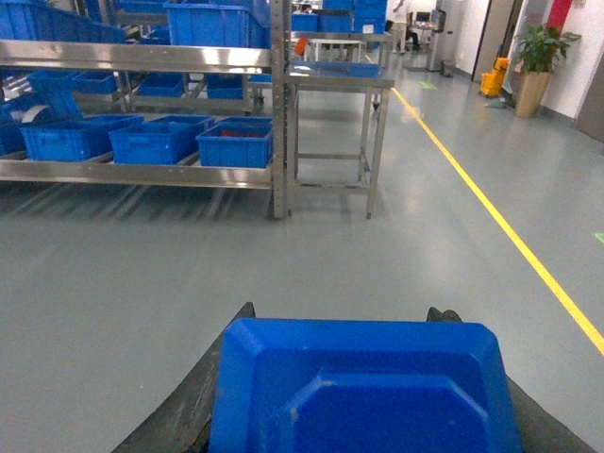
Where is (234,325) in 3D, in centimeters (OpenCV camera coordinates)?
(-1.3, 1.6, 6.7)

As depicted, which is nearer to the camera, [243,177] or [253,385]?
[253,385]

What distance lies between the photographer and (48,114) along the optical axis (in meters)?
2.336

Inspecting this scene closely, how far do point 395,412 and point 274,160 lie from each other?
2.046 meters

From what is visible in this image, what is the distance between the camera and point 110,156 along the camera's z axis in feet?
6.910

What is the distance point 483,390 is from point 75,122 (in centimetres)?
278.7

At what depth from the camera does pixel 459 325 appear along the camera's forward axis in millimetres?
68

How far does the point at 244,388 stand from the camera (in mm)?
61

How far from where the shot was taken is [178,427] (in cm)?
6.0

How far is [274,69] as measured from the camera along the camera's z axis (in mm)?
1798

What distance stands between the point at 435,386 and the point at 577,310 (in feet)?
6.407

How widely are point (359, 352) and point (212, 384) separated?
26 millimetres

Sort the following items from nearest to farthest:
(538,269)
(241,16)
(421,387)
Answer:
(421,387) < (241,16) < (538,269)

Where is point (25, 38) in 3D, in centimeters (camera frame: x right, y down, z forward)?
(-123.8, -85.9, 165.3)

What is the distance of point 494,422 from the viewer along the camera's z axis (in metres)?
0.058

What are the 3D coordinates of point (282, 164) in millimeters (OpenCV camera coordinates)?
(-151, -386, 2076)

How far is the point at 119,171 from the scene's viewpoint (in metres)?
1.960

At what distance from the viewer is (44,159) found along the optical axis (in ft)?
6.635

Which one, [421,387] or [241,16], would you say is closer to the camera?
[421,387]

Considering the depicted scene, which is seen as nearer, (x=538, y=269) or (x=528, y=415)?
(x=528, y=415)

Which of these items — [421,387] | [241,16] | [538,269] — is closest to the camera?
[421,387]

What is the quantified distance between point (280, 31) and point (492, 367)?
1.907 m
